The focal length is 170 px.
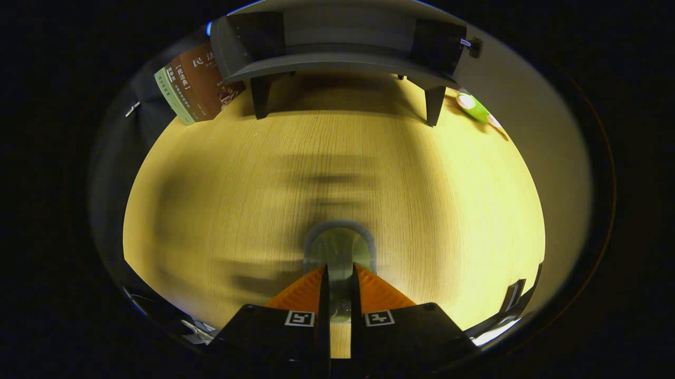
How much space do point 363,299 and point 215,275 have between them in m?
0.19

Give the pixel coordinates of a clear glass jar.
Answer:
[337,248]

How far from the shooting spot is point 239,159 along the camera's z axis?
0.714 feet

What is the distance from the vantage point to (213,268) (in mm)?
154

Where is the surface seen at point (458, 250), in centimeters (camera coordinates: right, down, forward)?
(14.3, 7.7, 16.8)

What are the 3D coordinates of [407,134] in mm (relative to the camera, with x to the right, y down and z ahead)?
(101, -110, 239)

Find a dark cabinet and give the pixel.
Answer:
(337,52)

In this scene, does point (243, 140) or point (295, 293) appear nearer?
point (295, 293)

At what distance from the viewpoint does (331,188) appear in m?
0.20

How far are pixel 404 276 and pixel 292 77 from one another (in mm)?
514

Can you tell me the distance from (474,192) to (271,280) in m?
0.30

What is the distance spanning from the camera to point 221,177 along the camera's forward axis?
0.20m

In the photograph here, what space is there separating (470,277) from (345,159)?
0.25m

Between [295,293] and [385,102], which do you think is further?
[385,102]

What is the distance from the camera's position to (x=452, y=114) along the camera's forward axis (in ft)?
0.89

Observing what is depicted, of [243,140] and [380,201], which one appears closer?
[380,201]

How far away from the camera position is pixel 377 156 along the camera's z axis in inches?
8.67

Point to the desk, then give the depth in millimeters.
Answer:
(421,200), 195 millimeters

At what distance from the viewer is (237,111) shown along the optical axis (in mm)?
271

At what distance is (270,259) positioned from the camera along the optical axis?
0.17 m
